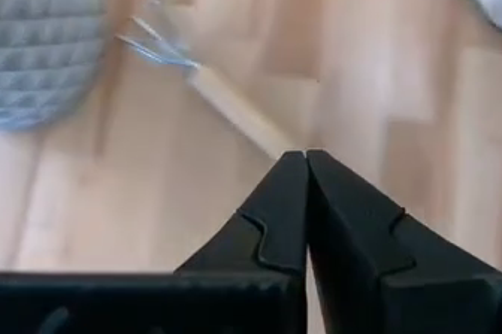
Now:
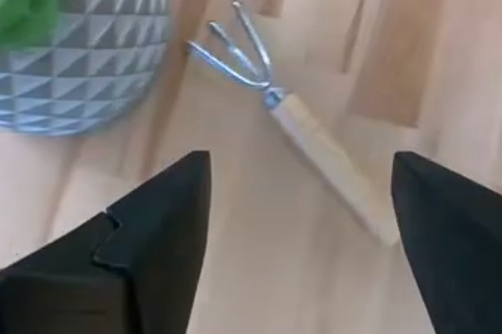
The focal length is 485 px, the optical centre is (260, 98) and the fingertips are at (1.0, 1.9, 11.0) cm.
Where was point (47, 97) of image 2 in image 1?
out of view
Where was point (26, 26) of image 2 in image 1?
out of view
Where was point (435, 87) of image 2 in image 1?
[330, 41]
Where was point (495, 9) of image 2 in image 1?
out of view
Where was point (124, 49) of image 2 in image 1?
[52, 46]
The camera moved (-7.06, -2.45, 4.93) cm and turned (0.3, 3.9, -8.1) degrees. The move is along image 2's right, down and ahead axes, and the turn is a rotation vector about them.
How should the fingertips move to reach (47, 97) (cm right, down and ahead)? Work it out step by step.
Match in image 1: out of view, so can't triangulate
Depth by eye ~ 20.2 cm
Right of the camera = (x - centre x) * depth / focal length = (47 - 260) * 20.2 / 485 = -8.9 cm
Down from the camera = (y - centre y) * depth / focal length = (97 - 98) * 20.2 / 485 = 0.0 cm
Offset = (right, down, depth) - fingertips = (-8.9, 0.0, 20.2) - (1.0, 1.9, 11.0) = (-9.9, -1.9, 9.2) cm
Would closing now pinch that exact spot? no
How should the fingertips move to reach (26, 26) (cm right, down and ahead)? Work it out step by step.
Match in image 1: out of view, so can't triangulate
Depth by eye ~ 15.2 cm
Right of the camera = (x - centre x) * depth / focal length = (26 - 260) * 15.2 / 485 = -7.3 cm
Down from the camera = (y - centre y) * depth / focal length = (26 - 98) * 15.2 / 485 = -2.3 cm
Offset = (right, down, depth) - fingertips = (-7.3, -2.3, 15.2) - (1.0, 1.9, 11.0) = (-8.3, -4.2, 4.2) cm
Would closing now pinch that exact spot? no
